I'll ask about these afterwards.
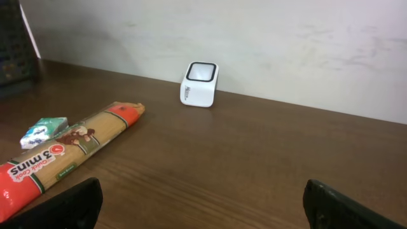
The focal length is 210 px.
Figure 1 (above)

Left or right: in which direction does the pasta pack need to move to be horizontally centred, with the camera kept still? right
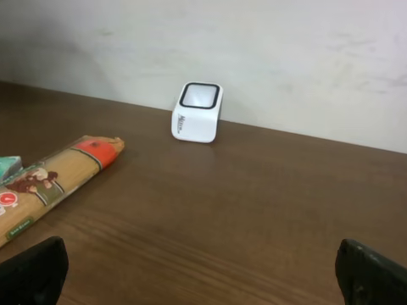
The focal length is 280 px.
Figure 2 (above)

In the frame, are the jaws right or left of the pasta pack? right
